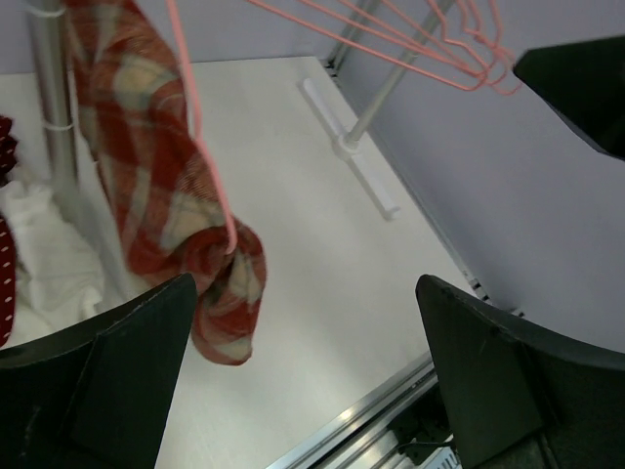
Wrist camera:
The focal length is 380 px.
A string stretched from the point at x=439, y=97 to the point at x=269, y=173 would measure 39.6 centimeters.
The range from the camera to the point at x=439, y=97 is 78.9 centimeters.
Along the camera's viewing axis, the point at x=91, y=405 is 7.9 centimeters out.
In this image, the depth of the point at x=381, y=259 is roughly 71.5 centimeters.
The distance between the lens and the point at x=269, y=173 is 70.5 centimeters.
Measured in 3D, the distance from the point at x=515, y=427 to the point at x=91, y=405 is 9.0 centimeters.
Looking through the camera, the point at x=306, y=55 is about 91.6 centimeters away.
